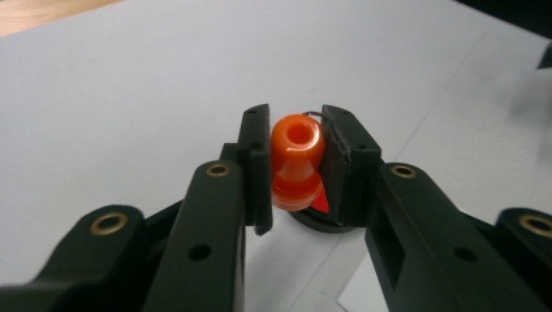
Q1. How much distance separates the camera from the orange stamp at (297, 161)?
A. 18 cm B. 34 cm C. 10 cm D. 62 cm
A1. C.

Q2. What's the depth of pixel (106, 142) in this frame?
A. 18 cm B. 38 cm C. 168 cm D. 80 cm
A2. A.

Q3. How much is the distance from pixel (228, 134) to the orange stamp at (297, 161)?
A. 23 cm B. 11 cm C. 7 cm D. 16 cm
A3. B.

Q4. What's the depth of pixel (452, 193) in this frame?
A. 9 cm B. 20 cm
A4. B.

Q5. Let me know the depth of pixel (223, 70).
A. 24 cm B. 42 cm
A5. A.

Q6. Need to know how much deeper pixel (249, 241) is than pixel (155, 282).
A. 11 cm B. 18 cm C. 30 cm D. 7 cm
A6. A.

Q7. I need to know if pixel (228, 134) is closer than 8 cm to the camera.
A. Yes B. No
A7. B.

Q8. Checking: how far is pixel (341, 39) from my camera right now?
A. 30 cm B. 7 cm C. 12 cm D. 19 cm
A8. A.

